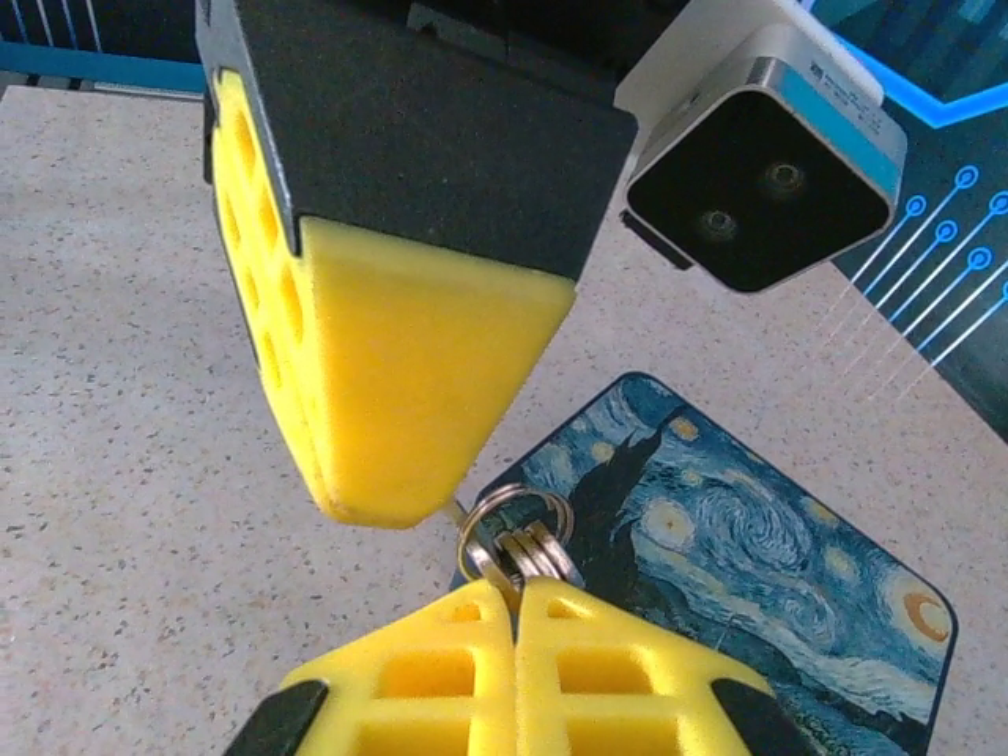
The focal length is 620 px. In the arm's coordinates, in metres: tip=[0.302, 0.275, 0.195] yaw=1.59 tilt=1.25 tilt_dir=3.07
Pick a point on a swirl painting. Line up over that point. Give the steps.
Swirl painting: at (698, 539)
Going straight down, the gripper lands: below the image
Gap right in the image ~ 0.106 m
Gap up in the image ~ 0.088 m
Image right, in the arm's axes = (cos(yaw), sin(yaw)) = (cos(1.59), sin(1.59)) = (-0.019, 1.000)
Image up, in the arm's axes = (-sin(yaw), cos(yaw)) = (-1.000, -0.019)
Move = gap right * image right + gap up * image up = 0.106 * (-0.019, 1.000) + 0.088 * (-1.000, -0.019) = (-0.090, 0.104) m
Goal = tip + move = (0.302, 0.275) + (-0.090, 0.104) = (0.212, 0.379) m
Distance to move = sqrt((-0.090)**2 + 0.104**2) = 0.138 m
Lined up before the move (within 0.02 m)? 0.138 >= 0.02, so no
